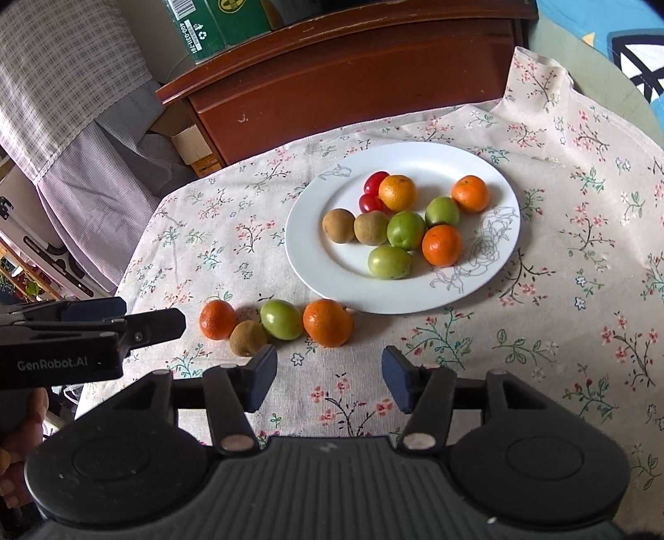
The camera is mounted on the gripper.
Checking the small red tomato at pixel 372,184 against the green plum at pixel 388,261, the farther from the camera turns out to be the small red tomato.
A grasp on the green plum at pixel 388,261 requires a jaw opening of about 30 mm.
The cloth at pixel 570,315 and the small red tomato at pixel 372,184 are 197 mm apart.
Between the white plate at pixel 335,271 and the cloth at pixel 570,315, the one more in the foreground is the cloth.
